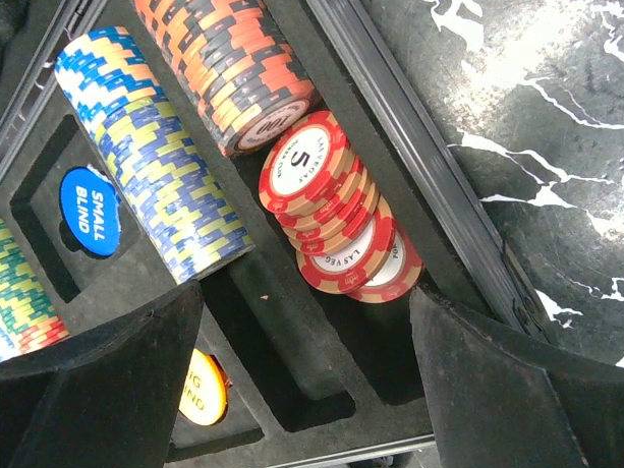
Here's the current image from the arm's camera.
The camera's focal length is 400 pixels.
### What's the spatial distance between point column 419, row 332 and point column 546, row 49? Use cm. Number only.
10.6

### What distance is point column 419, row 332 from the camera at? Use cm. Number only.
13.4

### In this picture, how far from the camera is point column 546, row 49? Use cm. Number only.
13.7

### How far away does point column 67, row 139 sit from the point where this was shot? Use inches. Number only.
7.9

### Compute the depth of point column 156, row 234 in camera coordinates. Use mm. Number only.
147

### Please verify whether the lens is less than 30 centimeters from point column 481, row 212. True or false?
True

